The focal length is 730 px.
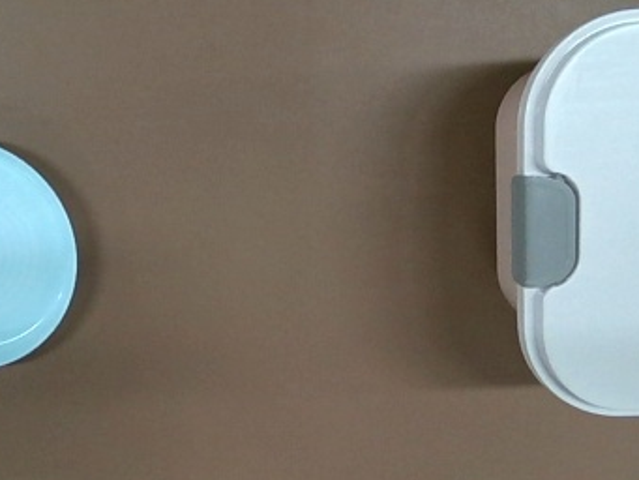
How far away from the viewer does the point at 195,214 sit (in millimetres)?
564

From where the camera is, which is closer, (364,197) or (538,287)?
(538,287)

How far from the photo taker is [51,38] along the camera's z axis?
53.3 centimetres

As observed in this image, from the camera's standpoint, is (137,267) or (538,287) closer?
(538,287)

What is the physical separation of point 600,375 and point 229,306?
0.273 m

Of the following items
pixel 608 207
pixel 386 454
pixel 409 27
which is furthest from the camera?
pixel 386 454

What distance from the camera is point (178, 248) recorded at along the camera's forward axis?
1.863ft

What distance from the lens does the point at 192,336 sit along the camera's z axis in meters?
0.581

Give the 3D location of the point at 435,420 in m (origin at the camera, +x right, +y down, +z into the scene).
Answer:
(0.094, 0.148, 0.607)

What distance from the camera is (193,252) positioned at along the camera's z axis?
569mm

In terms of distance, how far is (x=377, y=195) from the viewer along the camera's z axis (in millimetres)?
572

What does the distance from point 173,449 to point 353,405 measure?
154 millimetres

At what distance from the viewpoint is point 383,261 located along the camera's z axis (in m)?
0.581

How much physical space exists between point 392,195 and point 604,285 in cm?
18.4

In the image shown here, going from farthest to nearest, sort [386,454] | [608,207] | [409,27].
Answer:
[386,454] > [409,27] > [608,207]

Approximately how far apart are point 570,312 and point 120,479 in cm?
38.6

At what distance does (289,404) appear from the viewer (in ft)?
1.956

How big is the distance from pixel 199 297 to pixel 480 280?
223mm

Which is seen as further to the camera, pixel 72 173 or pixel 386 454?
pixel 386 454

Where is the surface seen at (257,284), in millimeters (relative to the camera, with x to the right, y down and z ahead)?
(-50, 35, 577)

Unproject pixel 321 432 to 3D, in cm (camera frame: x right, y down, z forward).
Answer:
(0.0, 15.8, 60.2)

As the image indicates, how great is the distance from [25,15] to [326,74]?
233 mm

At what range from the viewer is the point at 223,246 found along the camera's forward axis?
1.870 feet
